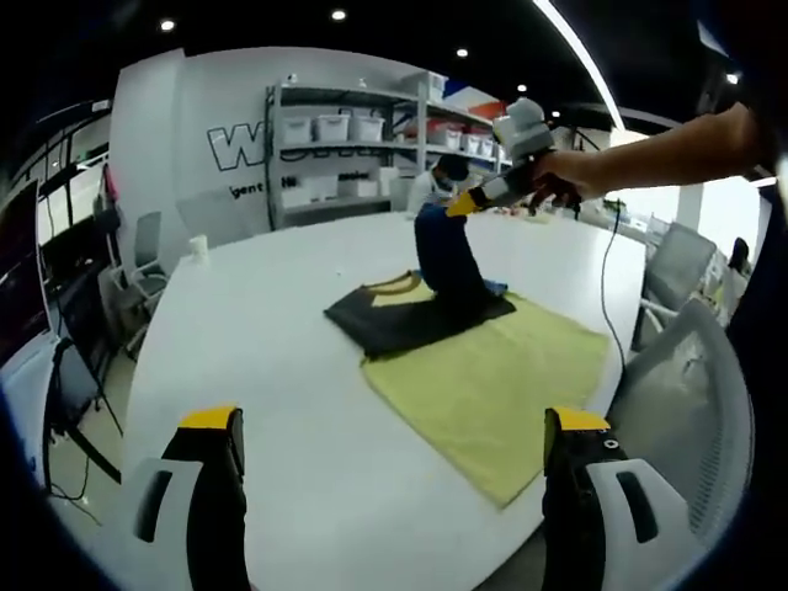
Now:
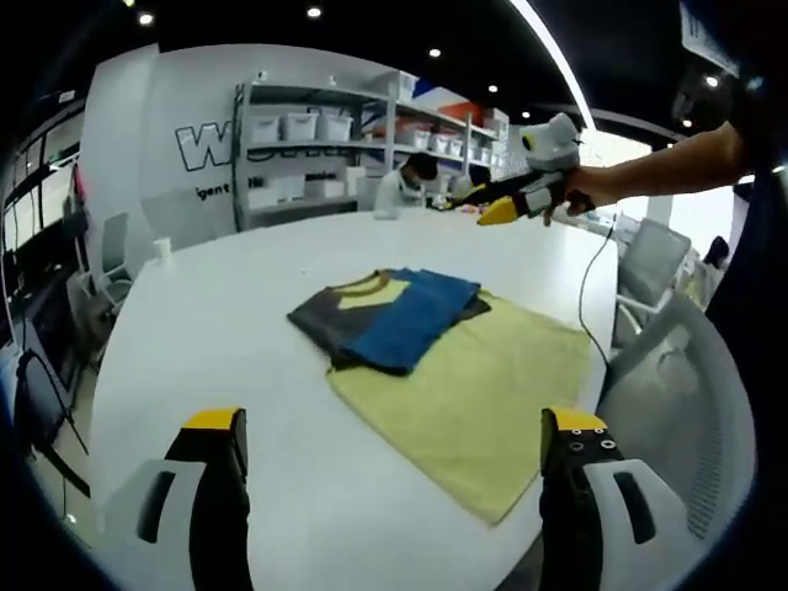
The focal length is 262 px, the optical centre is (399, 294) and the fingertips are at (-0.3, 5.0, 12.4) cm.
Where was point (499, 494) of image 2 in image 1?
[508, 480]
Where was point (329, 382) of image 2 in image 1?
[362, 372]
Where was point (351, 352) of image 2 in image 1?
[384, 346]
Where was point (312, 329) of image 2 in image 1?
[347, 324]
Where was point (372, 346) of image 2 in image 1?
[403, 341]
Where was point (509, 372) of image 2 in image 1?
[530, 369]
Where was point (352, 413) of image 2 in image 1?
[382, 401]
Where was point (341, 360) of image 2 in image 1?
[374, 352]
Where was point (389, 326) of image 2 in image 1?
[419, 323]
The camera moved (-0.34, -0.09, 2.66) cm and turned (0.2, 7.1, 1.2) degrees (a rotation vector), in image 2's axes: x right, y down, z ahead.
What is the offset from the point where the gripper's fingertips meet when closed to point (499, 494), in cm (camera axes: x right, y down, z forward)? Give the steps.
Match in image 1: (508, 480)
Lens distortion: too large to triangulate
Estimated depth: about 16.3 cm
Right of the camera: about 8.6 cm
Down from the camera: about 17.1 cm
Offset = (right, down, depth) - fingertips = (8.6, 17.1, 16.3) - (-0.3, 5.0, 12.4) = (8.9, 12.1, 3.9) cm
If I closed now, would that point be between the fingertips? no
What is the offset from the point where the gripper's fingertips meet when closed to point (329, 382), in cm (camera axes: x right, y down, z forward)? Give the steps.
Match in image 1: (362, 372)
Lens distortion: small
Corrected for the turn = (362, 372) rotated by (-0.2, -7.1, -1.2) degrees = (330, 376)
Disparity in y = 376 - 382 = -6 px, too small to triangulate
Estimated depth: about 28.1 cm
Right of the camera: about -8.0 cm
Down from the camera: about 10.1 cm
Offset = (right, down, depth) - fingertips = (-8.0, 10.1, 28.1) - (-0.3, 5.0, 12.4) = (-7.7, 5.1, 15.7) cm
If I closed now, would that point be between the fingertips? no
